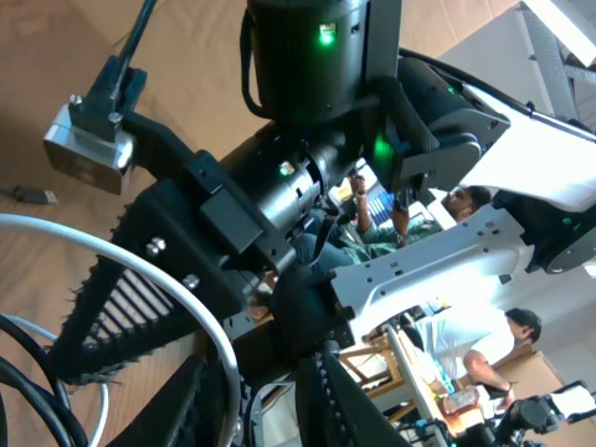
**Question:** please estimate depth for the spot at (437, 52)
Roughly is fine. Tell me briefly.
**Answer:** It's 32 in away.

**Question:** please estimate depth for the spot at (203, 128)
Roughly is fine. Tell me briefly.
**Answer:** It's 34 in away.

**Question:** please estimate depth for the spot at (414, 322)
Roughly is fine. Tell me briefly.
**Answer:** It's 90 in away.

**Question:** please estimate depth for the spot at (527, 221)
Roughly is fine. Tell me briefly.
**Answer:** It's 16 in away.

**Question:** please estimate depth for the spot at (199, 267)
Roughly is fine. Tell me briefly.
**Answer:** It's 6 in away.

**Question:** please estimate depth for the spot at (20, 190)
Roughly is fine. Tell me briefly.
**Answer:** It's 14 in away.

